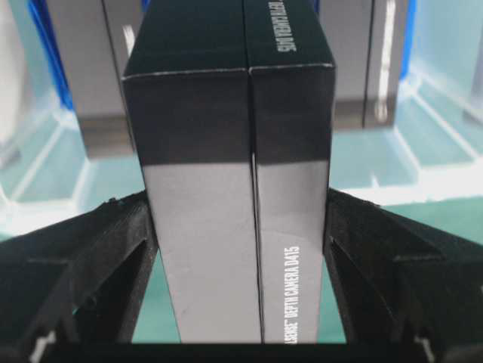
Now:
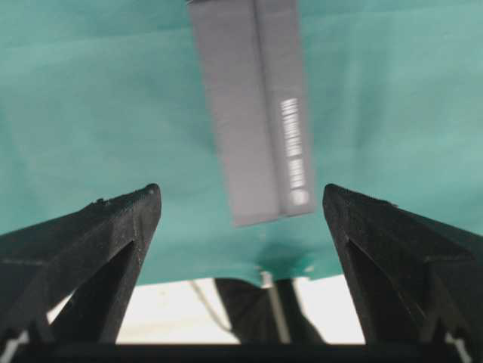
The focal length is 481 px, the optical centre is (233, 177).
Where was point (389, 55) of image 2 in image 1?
hidden
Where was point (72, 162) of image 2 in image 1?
hidden
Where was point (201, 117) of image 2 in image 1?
hidden
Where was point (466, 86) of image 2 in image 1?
hidden
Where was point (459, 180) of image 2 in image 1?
hidden
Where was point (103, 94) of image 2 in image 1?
hidden
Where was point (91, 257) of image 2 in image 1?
on the gripper
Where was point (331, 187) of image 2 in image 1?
on the gripper
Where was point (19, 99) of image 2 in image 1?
hidden
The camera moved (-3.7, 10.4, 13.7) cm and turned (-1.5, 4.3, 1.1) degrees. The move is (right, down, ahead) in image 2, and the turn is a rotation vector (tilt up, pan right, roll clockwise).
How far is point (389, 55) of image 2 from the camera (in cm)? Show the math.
Same point in image 1: hidden, so can't triangulate
Depth by eye ~ 35.4 cm
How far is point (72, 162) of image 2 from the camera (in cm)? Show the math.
Same point in image 1: hidden, so can't triangulate
Depth by eye ~ 36.8 cm
